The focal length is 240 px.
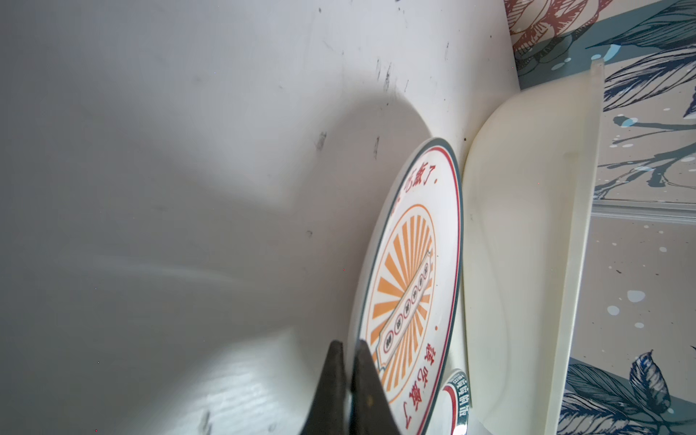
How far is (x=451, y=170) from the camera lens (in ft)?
0.541

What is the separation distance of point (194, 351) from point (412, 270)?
0.124 m

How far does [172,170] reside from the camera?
0.221 ft

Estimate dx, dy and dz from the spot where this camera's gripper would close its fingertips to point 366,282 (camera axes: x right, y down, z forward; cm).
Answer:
(0.8, -2.8, -0.8)

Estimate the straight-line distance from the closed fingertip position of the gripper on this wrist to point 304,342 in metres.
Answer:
0.025

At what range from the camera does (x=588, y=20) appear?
11.98 inches

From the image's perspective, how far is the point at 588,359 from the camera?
0.679m

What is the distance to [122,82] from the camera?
5.9 cm

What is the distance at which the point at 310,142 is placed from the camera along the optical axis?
0.100m

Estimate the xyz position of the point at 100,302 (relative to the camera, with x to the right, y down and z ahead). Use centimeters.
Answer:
(-6.0, 2.1, 6.0)

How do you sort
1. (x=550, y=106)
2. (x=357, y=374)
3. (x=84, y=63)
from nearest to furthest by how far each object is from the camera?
(x=84, y=63) < (x=357, y=374) < (x=550, y=106)

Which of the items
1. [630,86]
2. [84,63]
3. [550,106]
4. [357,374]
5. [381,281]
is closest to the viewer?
[84,63]

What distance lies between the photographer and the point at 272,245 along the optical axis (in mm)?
93

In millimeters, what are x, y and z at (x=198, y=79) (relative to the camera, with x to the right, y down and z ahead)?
(-42, -35, 70)

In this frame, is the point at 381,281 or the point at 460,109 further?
the point at 460,109

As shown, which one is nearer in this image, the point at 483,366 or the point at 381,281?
the point at 381,281

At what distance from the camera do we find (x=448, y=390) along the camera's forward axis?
0.782 ft

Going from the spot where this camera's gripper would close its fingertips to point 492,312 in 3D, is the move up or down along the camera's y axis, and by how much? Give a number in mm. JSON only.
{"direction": "down", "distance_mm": 42}

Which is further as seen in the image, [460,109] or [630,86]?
[630,86]

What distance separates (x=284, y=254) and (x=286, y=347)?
38 mm

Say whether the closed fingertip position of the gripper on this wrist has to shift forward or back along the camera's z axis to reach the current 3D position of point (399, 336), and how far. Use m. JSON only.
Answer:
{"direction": "forward", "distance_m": 0.060}

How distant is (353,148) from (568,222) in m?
0.158

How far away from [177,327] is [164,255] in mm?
22

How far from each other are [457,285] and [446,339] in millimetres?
43

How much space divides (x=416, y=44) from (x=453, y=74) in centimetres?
6.2

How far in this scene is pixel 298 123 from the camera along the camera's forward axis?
0.311 ft

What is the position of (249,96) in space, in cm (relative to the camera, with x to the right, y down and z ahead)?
(-3.2, -3.5, 8.0)
